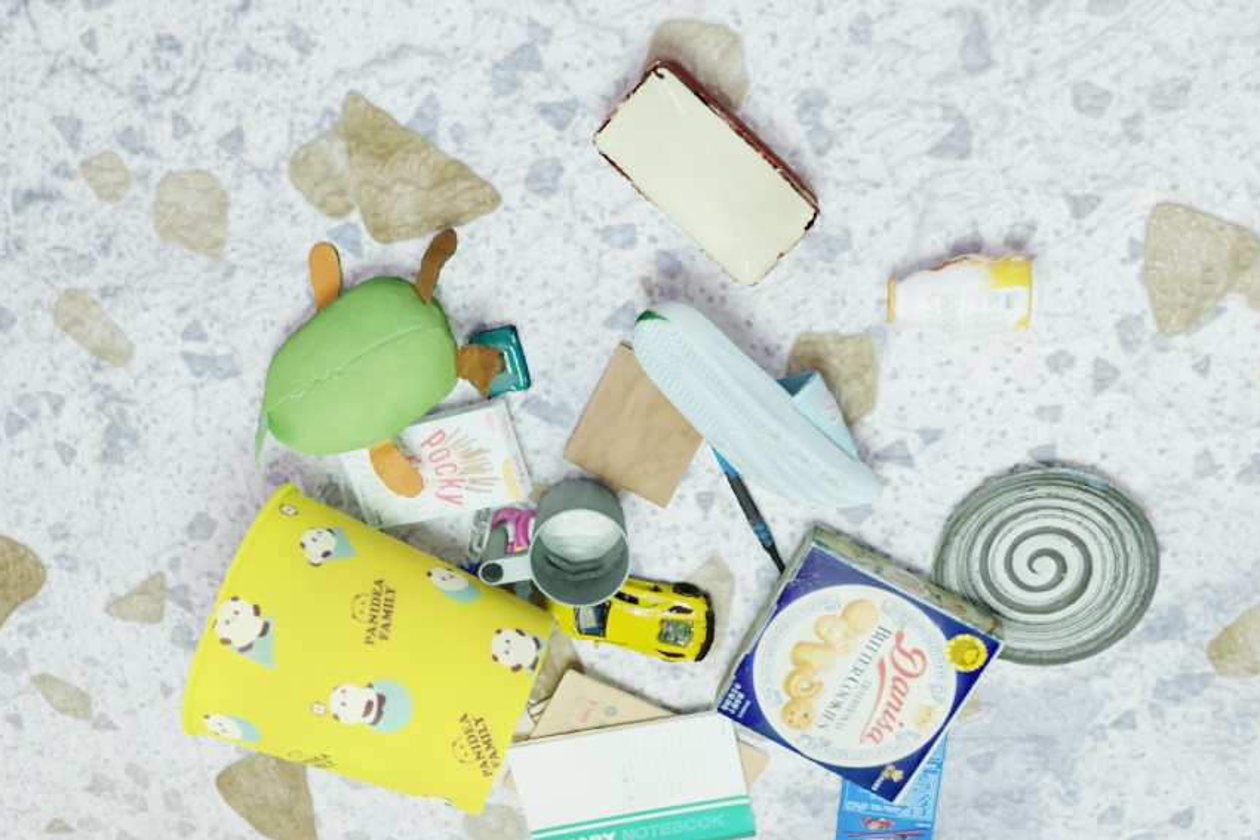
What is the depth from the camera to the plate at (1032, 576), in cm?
111.9
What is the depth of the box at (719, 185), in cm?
101.7
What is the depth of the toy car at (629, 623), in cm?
119.7
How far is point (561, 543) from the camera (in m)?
1.093
